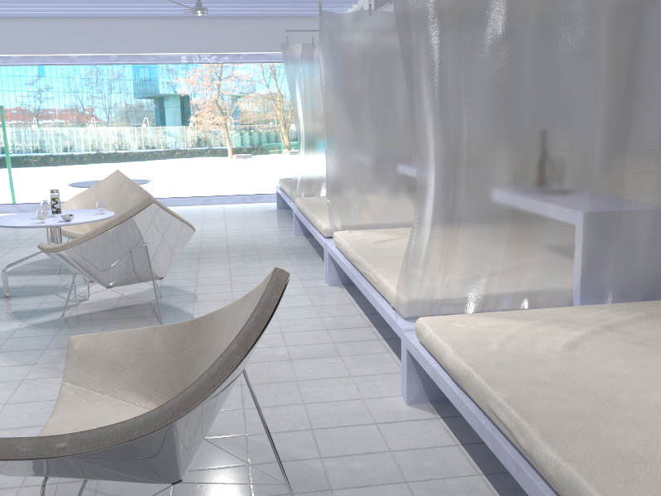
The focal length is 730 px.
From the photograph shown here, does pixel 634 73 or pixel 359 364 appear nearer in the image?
pixel 634 73

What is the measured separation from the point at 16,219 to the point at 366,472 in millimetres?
3535

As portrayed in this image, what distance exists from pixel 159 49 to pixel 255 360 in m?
6.93

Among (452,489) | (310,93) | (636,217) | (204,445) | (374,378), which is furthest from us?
(310,93)

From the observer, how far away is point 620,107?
3.03 meters

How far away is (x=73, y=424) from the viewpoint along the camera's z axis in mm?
2178

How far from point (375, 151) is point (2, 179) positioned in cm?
808

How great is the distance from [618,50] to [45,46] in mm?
8119

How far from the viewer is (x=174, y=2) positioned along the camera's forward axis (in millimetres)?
7622

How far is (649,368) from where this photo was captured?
2.22m

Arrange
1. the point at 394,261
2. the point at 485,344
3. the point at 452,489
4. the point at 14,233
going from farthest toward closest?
the point at 14,233
the point at 394,261
the point at 485,344
the point at 452,489

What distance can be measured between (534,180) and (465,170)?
30 cm

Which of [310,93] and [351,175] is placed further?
[310,93]

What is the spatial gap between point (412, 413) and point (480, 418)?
0.82 meters

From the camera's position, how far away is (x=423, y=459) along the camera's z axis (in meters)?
2.53

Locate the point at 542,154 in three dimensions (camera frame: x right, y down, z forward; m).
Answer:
(0.86, -0.38, 2.98)

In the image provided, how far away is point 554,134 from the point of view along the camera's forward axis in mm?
2970

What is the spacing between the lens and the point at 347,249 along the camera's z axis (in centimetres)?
442

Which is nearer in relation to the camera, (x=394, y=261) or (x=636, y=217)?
(x=636, y=217)

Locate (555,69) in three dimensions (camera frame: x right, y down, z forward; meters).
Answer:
(0.90, -0.71, 2.93)

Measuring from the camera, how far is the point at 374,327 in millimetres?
4120

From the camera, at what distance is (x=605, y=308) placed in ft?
9.47

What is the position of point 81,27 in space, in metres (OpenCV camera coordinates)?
(-3.14, -2.78, 9.34)
